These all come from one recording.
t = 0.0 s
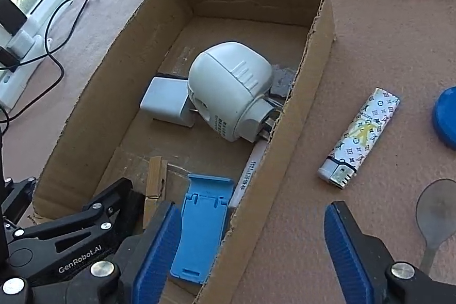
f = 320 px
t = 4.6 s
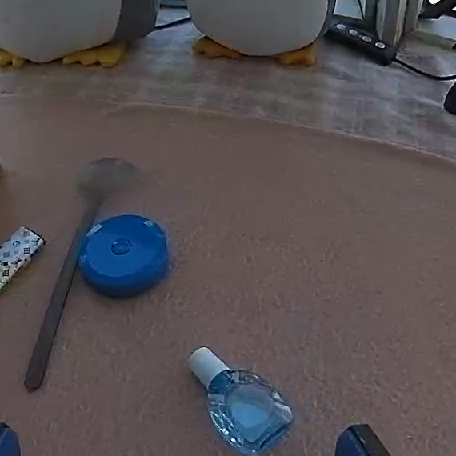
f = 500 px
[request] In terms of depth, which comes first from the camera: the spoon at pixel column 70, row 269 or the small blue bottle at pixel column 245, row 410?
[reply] The small blue bottle sits closer.
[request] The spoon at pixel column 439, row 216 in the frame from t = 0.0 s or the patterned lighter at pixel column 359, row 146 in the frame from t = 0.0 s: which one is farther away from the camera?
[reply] The patterned lighter is the more distant one.
